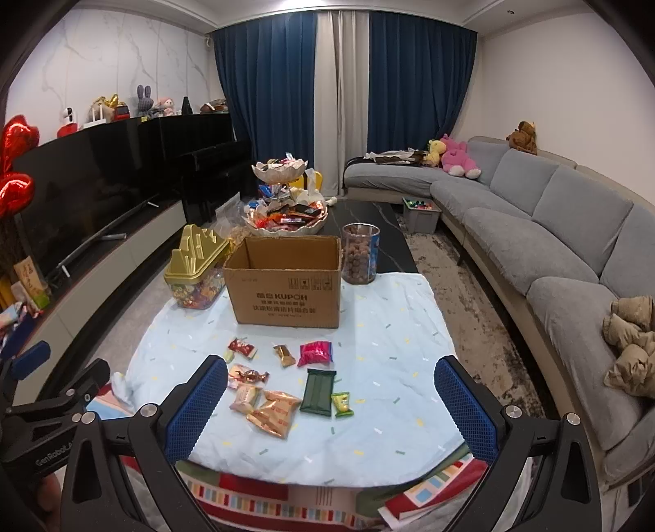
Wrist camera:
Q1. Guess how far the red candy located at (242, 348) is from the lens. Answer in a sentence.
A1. From the viewpoint of this photo, the red candy located at (242, 348) is 47.8 cm away.

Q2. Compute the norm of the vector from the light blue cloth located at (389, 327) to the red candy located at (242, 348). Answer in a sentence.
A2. The vector from the light blue cloth located at (389, 327) to the red candy located at (242, 348) has a length of 31.8 cm.

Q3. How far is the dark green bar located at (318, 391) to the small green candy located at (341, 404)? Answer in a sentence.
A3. The distance separating the dark green bar located at (318, 391) and the small green candy located at (341, 404) is roughly 4.8 cm.

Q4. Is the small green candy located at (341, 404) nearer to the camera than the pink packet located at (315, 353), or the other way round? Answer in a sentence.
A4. Measured from the camera, the closer of the pink packet located at (315, 353) and the small green candy located at (341, 404) is the small green candy.

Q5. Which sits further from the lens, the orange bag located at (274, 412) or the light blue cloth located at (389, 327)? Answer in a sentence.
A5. Between the light blue cloth located at (389, 327) and the orange bag located at (274, 412), the greater distance from the camera belongs to the light blue cloth.

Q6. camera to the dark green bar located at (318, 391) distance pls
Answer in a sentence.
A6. The dark green bar located at (318, 391) lies at roughly 40.8 cm from the camera.

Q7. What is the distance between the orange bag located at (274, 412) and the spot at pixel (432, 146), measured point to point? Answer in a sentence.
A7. In the real scene, the orange bag located at (274, 412) and the spot at pixel (432, 146) are separated by 282.9 cm, point to point.

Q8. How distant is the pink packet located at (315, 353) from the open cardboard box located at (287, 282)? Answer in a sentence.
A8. A straight line from the open cardboard box located at (287, 282) to the pink packet located at (315, 353) would be 14.3 cm long.

